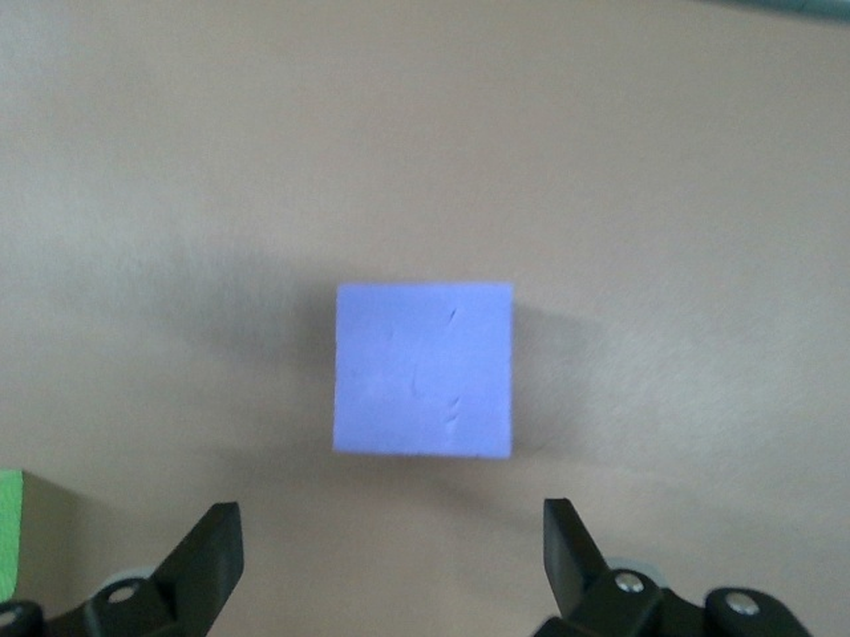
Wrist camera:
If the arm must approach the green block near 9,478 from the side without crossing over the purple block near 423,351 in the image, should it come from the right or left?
left

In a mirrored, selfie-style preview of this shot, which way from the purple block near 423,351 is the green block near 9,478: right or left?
right

